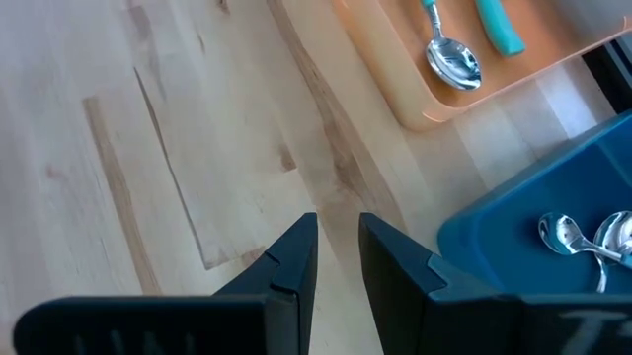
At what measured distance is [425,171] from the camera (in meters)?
0.25

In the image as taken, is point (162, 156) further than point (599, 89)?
No

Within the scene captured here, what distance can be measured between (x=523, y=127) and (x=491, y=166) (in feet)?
0.15

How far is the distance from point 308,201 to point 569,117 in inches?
9.19

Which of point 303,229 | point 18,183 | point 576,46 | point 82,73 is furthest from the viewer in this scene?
point 576,46

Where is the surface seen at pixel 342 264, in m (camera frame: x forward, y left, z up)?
(0.233, -0.019, -0.063)

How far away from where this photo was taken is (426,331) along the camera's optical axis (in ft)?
0.20

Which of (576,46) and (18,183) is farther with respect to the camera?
(576,46)

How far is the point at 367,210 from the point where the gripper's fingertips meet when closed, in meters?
0.14

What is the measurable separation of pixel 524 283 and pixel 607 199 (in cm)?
10.2

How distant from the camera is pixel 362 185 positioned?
0.25 m

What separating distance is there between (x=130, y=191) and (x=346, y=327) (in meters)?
0.18

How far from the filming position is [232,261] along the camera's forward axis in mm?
228

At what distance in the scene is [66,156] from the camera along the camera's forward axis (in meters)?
0.23

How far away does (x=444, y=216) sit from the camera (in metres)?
0.25

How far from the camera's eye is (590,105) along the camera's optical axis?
0.28m

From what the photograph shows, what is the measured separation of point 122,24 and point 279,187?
0.607ft

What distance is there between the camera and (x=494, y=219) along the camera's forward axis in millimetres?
245

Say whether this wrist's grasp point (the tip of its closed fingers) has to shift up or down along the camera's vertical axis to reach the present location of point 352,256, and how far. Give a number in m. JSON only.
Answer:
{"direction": "down", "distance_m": 0.039}

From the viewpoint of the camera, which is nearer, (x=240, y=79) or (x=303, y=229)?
(x=303, y=229)

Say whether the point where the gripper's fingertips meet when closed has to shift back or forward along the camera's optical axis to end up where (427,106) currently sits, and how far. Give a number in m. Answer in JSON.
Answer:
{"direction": "forward", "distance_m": 0.093}

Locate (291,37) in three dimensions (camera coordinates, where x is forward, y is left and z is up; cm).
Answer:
(26.6, 2.0, 11.6)

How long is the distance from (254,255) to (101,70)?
187 millimetres

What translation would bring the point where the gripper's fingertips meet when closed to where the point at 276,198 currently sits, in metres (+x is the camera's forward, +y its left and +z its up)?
(0.130, 0.039, 0.003)

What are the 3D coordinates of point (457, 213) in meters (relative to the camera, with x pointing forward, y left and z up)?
(0.244, -0.108, -0.027)

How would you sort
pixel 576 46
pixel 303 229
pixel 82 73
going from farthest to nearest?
pixel 576 46, pixel 82 73, pixel 303 229

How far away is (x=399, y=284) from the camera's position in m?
0.07
